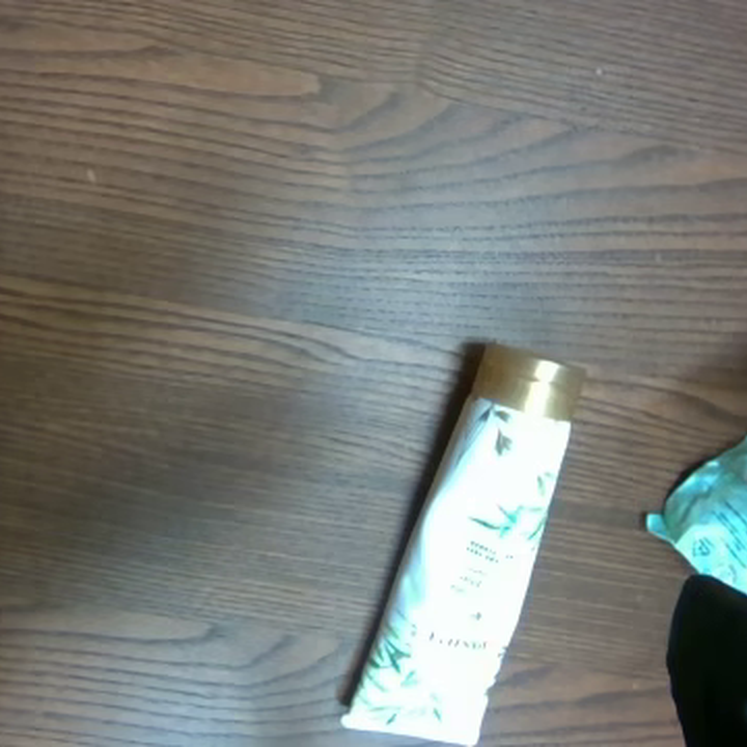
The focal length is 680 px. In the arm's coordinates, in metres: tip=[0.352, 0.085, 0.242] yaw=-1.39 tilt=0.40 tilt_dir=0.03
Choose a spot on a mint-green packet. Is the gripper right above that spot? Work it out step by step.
Mint-green packet: pixel (731, 505)
Going straight down, the gripper lands at: (270, 414)
Error right in the image ≈ 0.238 m
Error up in the image ≈ -0.046 m
Image right, in the arm's axes = (cos(yaw), sin(yaw)) = (cos(-1.39), sin(-1.39)) = (0.180, -0.984)
Image up, in the arm's axes = (-sin(yaw), cos(yaw)) = (0.984, 0.180)
Move = error right × image right + error up × image up = 0.238 × (0.180, -0.984) + (-0.046) × (0.984, 0.180) = (-0.002, -0.242) m
Target = tip + move = (0.352, 0.085) + (-0.002, -0.242) = (0.350, -0.157) m
Length of the move = √((-0.002)² + (-0.242)²) = 0.242 m
Lined up (within 0.02 m)? 0.242 ≥ 0.02, so no
